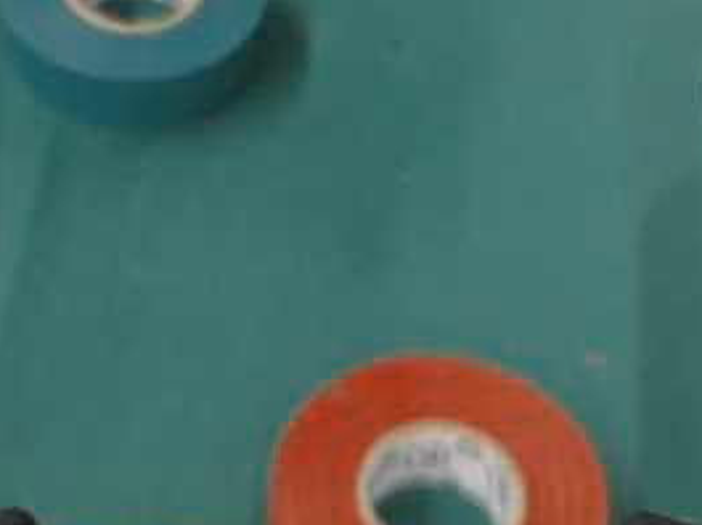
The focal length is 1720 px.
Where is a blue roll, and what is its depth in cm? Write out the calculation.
Position in the image: (136, 1)
Edges: (1, 11), (263, 11)
Size in the image = 263 - 1 = 262 px
Real size ≈ 6.5 cm
Depth = focal length × real size / size in the image = 1720 × 6.5 / 262 = 42.7 cm
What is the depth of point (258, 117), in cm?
43.8
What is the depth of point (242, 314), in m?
0.404
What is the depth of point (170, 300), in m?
0.404
